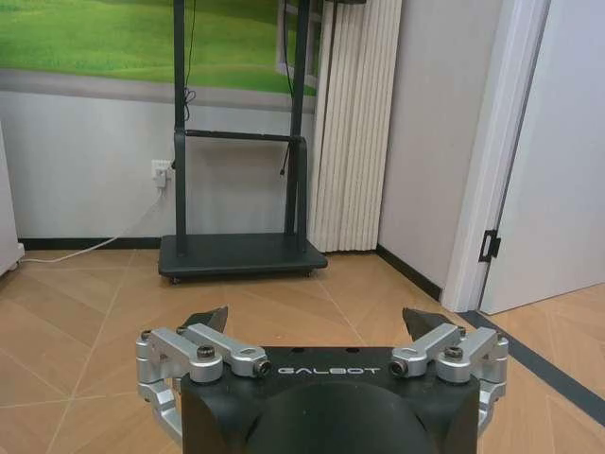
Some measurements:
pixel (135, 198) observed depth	5.7 ft
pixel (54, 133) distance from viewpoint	5.2 ft
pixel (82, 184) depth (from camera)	5.4 ft
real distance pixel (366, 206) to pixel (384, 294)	1.7 ft
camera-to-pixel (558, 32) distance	3.9 ft
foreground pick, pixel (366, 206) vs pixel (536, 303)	pixel (536, 303)
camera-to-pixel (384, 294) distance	5.0 ft
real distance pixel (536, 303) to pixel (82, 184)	6.7 ft
